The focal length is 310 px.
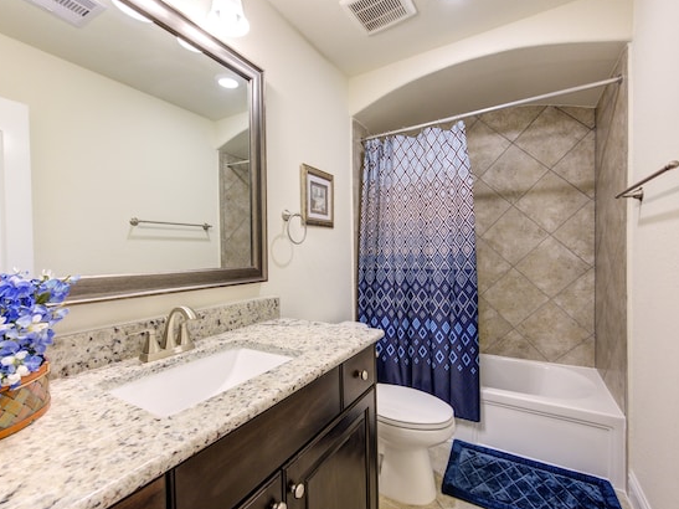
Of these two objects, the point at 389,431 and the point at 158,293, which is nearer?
the point at 158,293

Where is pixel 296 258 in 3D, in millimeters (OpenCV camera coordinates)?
(-222, 23, 1578)

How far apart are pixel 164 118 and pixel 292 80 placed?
0.77m

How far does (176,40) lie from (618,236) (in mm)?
2139

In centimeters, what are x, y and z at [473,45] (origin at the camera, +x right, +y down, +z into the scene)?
(73, -113, 168)

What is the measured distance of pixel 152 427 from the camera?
0.53 metres

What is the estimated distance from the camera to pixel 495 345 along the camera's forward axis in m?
2.32

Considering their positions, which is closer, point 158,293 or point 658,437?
point 158,293

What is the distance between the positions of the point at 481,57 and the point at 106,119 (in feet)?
5.80

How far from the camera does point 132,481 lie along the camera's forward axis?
1.35 feet

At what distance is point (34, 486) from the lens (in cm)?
39

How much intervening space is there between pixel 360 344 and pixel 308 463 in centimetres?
36

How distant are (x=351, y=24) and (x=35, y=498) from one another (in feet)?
6.36

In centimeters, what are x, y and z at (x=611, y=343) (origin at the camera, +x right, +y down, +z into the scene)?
(148, 49, 168)

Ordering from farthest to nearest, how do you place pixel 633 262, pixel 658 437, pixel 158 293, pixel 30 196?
pixel 633 262 > pixel 658 437 > pixel 158 293 > pixel 30 196

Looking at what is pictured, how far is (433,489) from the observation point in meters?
1.46

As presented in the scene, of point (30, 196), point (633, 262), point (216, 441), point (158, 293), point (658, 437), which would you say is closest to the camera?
point (216, 441)

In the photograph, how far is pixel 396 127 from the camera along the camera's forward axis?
7.87ft

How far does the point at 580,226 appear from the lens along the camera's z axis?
6.84 feet

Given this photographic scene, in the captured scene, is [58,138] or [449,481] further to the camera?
[449,481]

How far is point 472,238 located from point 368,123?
1.11 metres

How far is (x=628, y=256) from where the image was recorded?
1.44 metres

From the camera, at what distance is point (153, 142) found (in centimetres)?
101
